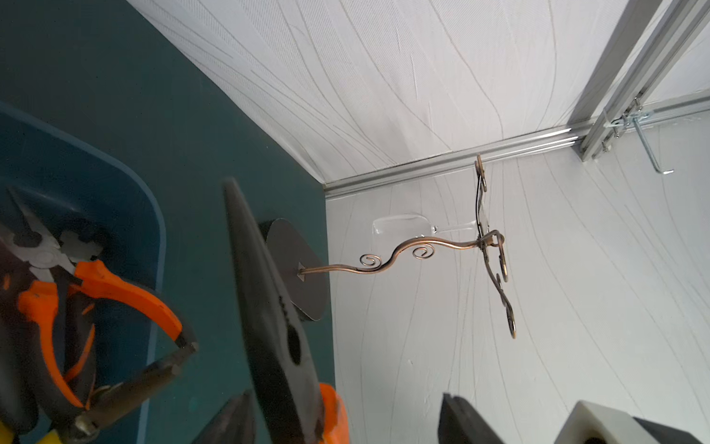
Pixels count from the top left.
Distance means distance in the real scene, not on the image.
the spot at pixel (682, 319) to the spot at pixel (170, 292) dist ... 30.1 in
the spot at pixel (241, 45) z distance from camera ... 16.2 in
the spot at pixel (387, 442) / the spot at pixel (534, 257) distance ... 17.9 in
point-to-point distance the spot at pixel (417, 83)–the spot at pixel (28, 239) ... 19.0 in
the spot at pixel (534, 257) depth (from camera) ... 24.7 in
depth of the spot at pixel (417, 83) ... 20.0 in
